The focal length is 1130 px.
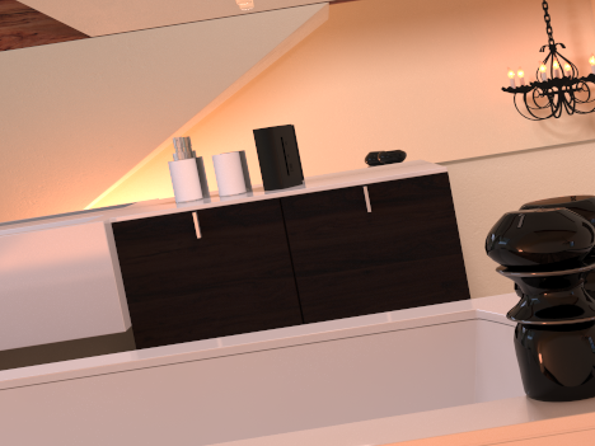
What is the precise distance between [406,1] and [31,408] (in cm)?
164

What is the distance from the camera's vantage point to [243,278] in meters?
2.74

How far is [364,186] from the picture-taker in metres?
2.71

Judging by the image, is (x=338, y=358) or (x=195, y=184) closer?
(x=338, y=358)

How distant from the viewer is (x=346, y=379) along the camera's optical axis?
1.86m

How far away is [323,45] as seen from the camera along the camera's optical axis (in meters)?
3.05

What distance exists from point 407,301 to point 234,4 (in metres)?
0.95

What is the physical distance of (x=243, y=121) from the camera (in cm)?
307

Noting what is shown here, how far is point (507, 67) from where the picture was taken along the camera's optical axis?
9.98 feet

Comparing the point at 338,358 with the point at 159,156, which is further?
the point at 159,156

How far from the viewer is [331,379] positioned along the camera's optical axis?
6.09 feet

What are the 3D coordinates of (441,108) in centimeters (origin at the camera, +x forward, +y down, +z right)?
(305, -31, 39)

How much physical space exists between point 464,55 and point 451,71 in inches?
2.2

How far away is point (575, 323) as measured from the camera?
1.20 meters

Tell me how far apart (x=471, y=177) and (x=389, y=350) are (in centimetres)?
132

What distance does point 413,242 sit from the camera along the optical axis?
2723 millimetres

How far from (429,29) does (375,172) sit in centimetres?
42

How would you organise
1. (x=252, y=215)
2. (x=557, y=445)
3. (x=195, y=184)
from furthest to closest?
(x=195, y=184) > (x=252, y=215) > (x=557, y=445)

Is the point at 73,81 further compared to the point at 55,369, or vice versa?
the point at 73,81

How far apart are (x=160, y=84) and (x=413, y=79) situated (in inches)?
27.1

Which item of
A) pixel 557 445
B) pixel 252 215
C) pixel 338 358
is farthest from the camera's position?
pixel 252 215

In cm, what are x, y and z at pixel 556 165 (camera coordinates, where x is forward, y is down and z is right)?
(307, -16, 71)

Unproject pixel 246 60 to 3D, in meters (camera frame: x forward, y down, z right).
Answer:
(3.05, -0.44, -0.14)
